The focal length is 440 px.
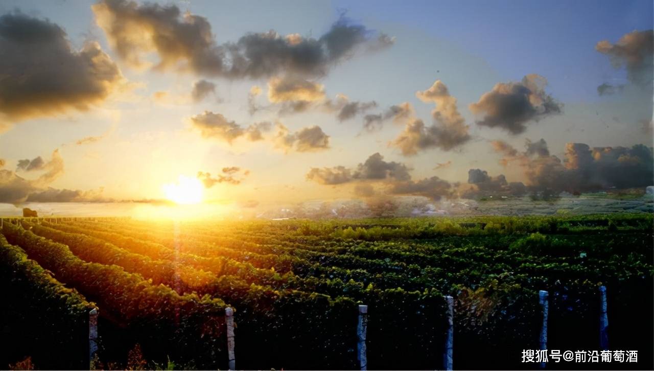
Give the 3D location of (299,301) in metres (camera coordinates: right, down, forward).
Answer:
(-0.61, 2.56, 9.69)

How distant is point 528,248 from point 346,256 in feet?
52.3

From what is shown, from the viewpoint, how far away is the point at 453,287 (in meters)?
10.4

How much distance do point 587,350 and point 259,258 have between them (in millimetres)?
11930

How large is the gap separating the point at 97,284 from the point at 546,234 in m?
30.2

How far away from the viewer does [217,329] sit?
31.0 feet

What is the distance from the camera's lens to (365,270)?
15289mm

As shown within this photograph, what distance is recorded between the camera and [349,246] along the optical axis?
22.7 metres

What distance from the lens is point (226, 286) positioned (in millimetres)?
11805

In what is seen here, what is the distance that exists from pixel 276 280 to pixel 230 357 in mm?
3293

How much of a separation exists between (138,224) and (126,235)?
23.5 m

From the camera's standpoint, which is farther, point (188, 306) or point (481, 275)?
point (481, 275)

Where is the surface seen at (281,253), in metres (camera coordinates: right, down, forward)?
(-2.26, 3.39, 22.00)

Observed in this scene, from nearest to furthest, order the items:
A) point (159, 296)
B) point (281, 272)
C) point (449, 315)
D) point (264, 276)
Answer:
1. point (449, 315)
2. point (159, 296)
3. point (264, 276)
4. point (281, 272)

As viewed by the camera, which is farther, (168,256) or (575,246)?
(575,246)

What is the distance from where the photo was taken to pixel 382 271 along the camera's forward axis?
15.2 m

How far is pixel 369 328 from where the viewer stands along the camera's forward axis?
9.37 m

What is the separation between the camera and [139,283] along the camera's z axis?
12.4 meters

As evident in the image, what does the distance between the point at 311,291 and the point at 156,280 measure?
26.3 ft

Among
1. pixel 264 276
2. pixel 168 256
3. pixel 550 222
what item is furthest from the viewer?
pixel 550 222

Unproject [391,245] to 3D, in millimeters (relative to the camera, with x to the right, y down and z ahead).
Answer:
(3309, 3072, 22672)

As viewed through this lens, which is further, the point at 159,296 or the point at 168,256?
the point at 168,256

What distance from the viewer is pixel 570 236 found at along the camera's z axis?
32.0m
